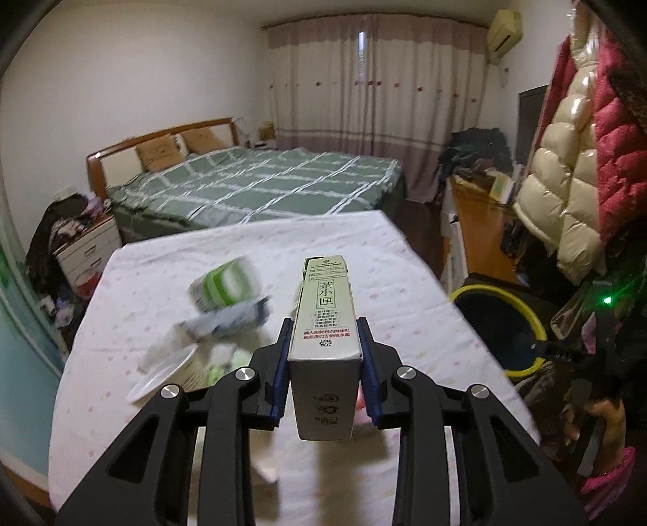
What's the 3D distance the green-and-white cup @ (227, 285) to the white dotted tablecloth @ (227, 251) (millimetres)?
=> approximately 234 mm
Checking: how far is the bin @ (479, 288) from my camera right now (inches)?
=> approximately 17.6 in
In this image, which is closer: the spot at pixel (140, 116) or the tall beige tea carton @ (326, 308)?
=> the tall beige tea carton @ (326, 308)
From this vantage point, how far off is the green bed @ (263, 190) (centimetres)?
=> approximately 135.7 cm
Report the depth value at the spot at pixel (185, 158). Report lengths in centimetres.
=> approximately 205.1 cm
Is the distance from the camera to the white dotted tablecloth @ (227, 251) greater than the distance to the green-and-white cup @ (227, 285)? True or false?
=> true
